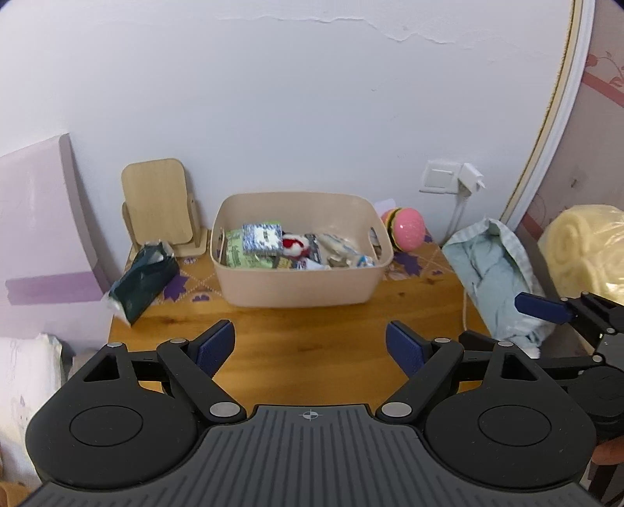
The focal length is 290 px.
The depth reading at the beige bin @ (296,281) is 45.1 centimeters.
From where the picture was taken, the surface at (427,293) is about 58.2 centimeters away.
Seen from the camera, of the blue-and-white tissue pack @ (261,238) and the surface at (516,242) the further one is the surface at (516,242).
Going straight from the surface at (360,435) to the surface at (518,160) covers 94.1 centimeters.
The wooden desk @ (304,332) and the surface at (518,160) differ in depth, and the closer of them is the wooden desk @ (304,332).
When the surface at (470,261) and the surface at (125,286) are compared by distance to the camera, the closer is the surface at (125,286).
